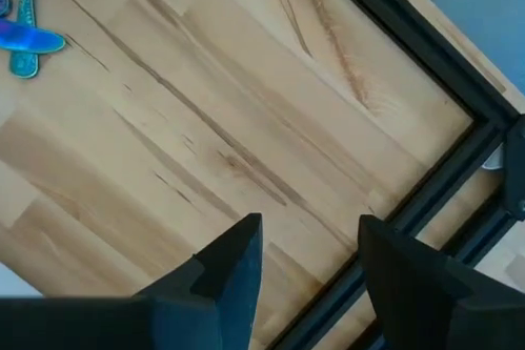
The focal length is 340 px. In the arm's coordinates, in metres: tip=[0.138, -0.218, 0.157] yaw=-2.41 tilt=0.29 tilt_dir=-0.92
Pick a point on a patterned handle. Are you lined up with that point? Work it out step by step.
Patterned handle: at (23, 60)
Spot straight below the gripper: (288, 178)
Gap right in the image ≈ -0.200 m
Gap up in the image ≈ 0.091 m
Image right, in the arm's axes = (cos(yaw), sin(yaw)) = (cos(-2.41), sin(-2.41)) = (-0.744, -0.668)
Image up, in the arm's axes = (-sin(yaw), cos(yaw)) = (0.668, -0.744)
Move = gap right · image right + gap up · image up = -0.200 · (-0.744, -0.668) + 0.091 · (0.668, -0.744) = (0.210, 0.066) m
Goal = tip + move = (0.138, -0.218) + (0.210, 0.066) = (0.348, -0.152) m
Length of the move = √(0.210² + 0.066²) = 0.220 m
Lined up (within 0.02 m)? 0.220 ≥ 0.02, so no
